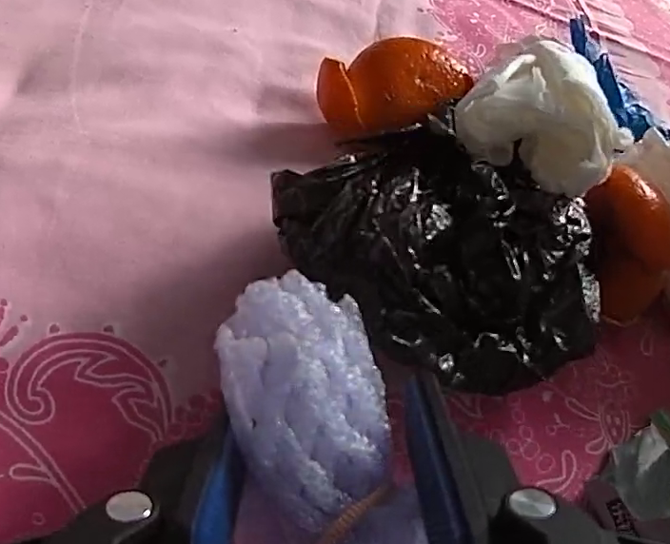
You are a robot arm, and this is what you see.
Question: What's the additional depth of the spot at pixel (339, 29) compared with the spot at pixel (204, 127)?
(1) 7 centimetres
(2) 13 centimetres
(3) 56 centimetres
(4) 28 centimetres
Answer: 1

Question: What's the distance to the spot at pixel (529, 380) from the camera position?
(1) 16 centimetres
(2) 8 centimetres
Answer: 1

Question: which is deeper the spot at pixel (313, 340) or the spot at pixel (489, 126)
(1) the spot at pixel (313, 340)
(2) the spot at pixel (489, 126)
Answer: 2

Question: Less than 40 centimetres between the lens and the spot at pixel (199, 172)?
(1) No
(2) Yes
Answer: 2

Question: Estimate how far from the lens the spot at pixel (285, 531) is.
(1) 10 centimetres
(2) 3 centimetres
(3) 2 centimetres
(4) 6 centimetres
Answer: 1

